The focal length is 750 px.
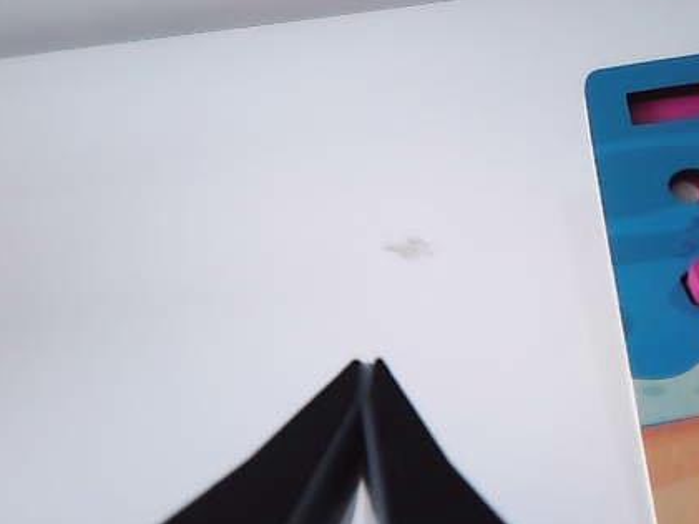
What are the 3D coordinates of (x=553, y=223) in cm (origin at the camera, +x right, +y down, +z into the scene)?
(8.0, -1.5, 29.1)

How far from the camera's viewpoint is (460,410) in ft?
0.763

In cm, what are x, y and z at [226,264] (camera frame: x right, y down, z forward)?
(-5.1, 0.1, 31.8)

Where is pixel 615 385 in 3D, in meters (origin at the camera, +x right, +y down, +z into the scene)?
(0.081, 0.038, 0.224)

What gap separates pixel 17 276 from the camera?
34.7 centimetres

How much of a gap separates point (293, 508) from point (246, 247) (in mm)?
256

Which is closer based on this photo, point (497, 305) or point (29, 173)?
point (497, 305)

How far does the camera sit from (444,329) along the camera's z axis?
26.0 centimetres

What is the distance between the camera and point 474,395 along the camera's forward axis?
0.773 ft

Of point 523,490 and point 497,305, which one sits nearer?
point 523,490

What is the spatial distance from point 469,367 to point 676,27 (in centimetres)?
26.3

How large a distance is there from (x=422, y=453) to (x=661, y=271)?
0.141 metres

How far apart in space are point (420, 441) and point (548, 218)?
0.222m

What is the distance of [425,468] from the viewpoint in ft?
0.265

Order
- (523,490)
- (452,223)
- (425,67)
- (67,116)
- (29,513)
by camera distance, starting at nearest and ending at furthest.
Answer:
1. (523,490)
2. (29,513)
3. (452,223)
4. (425,67)
5. (67,116)

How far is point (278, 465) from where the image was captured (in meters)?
0.082

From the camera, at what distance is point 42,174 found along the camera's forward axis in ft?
1.393

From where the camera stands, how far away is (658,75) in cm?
23.8

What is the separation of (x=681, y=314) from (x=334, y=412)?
0.130 meters

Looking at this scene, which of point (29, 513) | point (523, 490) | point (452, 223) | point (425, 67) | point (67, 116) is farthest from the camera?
point (67, 116)

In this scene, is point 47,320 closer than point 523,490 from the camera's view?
No

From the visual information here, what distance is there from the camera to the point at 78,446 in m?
0.259

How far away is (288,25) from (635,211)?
37.6 cm
